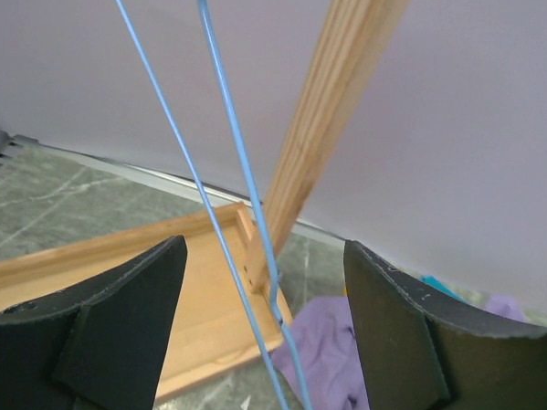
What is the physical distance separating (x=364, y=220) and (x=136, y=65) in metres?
0.428

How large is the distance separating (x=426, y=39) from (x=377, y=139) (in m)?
0.142

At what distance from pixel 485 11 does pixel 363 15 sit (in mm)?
210

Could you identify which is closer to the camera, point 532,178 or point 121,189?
point 532,178

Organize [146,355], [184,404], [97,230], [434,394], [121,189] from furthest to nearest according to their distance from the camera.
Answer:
1. [121,189]
2. [97,230]
3. [184,404]
4. [146,355]
5. [434,394]

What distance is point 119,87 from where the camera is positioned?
1.727 ft

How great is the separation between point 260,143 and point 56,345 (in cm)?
51.0

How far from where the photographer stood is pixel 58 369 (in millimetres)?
66

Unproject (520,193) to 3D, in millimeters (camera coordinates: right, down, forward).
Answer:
(336, -16, 475)

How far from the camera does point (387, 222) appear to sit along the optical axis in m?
0.603

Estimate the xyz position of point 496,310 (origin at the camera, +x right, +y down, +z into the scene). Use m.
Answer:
(0.343, 0.162, 0.540)

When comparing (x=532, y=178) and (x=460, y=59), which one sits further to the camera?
(x=532, y=178)

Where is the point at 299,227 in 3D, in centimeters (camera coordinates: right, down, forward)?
(4.7, 4.2, 66.0)

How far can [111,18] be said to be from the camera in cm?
44.0

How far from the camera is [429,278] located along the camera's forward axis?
54.6cm

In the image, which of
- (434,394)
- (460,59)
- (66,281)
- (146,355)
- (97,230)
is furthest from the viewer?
(97,230)

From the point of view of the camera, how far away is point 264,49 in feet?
1.404

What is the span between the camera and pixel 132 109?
1.827ft

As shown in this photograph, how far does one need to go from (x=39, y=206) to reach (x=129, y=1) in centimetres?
36.2

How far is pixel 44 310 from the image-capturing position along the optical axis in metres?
0.074

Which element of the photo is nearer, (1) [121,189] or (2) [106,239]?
(2) [106,239]

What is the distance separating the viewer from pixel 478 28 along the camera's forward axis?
34.1 cm

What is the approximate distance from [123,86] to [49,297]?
0.506m
